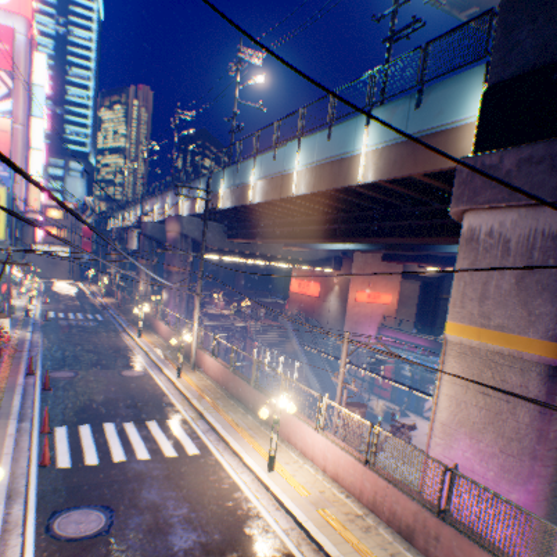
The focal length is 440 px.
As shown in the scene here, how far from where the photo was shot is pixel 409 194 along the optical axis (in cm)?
1683

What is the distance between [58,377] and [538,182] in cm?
2024

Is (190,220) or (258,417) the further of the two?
(190,220)

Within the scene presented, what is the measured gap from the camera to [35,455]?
12.6 m

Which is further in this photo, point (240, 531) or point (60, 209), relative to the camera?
point (60, 209)

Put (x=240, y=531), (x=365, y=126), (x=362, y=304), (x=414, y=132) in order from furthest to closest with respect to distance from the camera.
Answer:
(x=362, y=304) → (x=365, y=126) → (x=414, y=132) → (x=240, y=531)

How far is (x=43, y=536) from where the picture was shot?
8.93 m

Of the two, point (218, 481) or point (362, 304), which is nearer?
point (218, 481)

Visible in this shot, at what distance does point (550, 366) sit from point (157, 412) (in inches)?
543

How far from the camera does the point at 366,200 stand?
66.0 feet

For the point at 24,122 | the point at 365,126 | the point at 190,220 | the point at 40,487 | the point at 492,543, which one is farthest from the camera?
the point at 24,122

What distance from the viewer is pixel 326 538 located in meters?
9.46

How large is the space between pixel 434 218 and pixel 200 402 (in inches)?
479

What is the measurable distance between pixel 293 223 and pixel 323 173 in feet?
30.7

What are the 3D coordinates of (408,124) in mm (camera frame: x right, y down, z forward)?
(4141, -4813, 14661)

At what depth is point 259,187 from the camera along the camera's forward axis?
24.7 m

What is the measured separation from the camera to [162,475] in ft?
39.6

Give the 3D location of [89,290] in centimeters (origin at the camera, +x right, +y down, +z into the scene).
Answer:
(-2672, 199, 6392)

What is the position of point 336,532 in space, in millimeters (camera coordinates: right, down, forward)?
(1354, 5967, 9714)

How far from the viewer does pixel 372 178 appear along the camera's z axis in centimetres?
1606

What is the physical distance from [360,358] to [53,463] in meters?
36.7

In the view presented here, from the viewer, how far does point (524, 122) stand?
33.3 feet

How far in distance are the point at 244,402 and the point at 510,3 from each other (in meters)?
15.4
